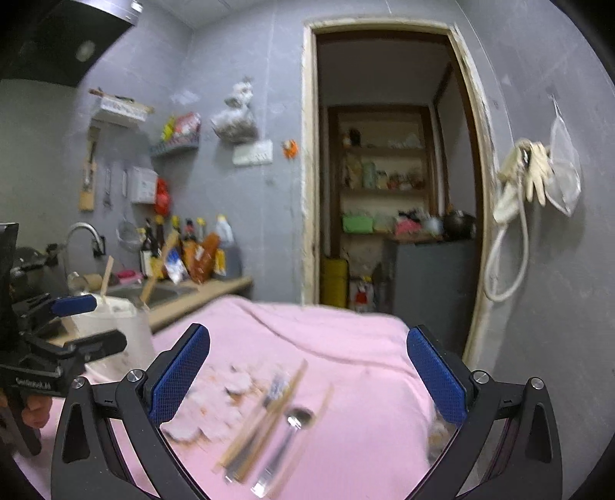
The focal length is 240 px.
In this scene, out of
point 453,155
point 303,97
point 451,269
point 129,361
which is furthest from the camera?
point 453,155

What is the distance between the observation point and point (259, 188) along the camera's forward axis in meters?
0.90

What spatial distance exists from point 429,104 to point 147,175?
2271mm

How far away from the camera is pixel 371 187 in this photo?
1.99 m

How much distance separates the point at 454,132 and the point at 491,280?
3.925 feet

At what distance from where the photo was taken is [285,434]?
0.21 metres

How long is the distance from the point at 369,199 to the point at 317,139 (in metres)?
1.31

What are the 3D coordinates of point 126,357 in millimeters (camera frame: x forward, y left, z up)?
(217, 227, -128)

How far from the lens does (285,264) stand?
2.997 feet

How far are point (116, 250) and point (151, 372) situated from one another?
1055 millimetres

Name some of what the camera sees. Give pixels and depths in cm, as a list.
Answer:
- pink cloth [346,346]: 39.0 cm

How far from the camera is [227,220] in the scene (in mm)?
950

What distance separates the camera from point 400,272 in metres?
1.13

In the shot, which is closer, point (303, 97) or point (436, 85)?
point (303, 97)

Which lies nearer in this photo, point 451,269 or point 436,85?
point 451,269

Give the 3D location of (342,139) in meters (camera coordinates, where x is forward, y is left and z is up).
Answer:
(2.020, -0.350, 1.111)

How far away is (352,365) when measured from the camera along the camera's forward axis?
13.65 inches

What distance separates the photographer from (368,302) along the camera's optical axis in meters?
1.78
